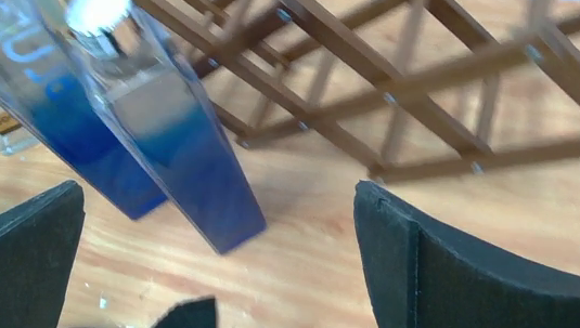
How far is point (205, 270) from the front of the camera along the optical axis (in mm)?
474

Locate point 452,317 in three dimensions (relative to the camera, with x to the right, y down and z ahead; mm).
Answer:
(28, 27, 88)

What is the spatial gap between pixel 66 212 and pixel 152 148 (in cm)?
16.3

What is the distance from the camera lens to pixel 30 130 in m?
0.335

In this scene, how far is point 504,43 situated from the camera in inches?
11.19

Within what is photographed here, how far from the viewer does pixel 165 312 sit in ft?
1.504

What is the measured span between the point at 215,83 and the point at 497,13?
355mm

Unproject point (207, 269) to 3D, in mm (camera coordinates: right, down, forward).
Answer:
(-85, 106, 475)

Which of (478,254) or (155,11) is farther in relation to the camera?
(155,11)

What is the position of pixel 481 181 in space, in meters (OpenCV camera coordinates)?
(0.187, 0.016, 0.485)

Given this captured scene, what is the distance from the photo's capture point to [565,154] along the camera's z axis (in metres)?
0.346

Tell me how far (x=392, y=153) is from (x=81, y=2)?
13.81 inches

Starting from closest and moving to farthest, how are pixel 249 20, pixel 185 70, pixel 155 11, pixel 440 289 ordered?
pixel 440 289 → pixel 185 70 → pixel 249 20 → pixel 155 11

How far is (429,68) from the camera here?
0.324 m

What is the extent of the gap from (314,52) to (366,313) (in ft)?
1.026

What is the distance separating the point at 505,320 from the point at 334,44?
0.281m

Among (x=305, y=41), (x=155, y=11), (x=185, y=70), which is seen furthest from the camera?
(x=305, y=41)

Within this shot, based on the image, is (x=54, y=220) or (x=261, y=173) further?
(x=261, y=173)

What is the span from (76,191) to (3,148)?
0.513 metres

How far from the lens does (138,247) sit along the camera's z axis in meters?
0.493

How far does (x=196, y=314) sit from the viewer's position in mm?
448

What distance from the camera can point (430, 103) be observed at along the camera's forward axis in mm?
360

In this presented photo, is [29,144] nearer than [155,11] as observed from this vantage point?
No
